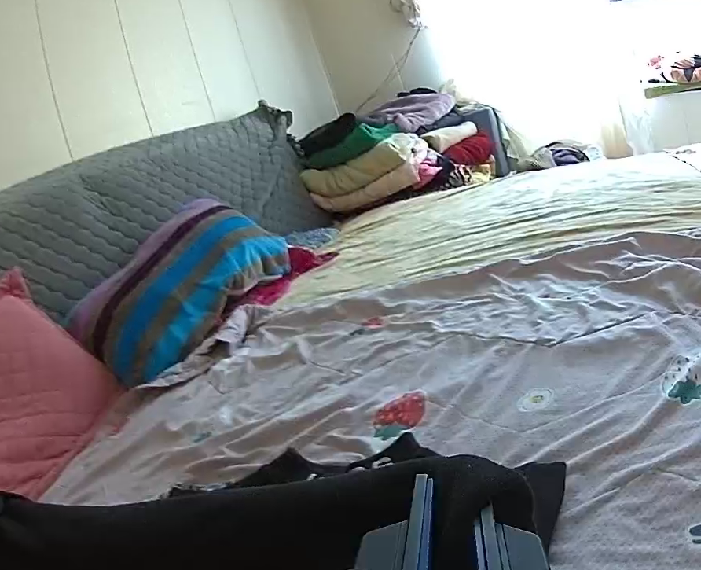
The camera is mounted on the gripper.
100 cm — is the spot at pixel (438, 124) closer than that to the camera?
no
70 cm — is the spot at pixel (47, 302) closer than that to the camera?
no
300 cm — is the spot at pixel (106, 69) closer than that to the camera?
yes
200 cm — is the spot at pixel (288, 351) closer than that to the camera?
yes
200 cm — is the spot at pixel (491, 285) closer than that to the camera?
yes
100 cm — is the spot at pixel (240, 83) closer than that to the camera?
no
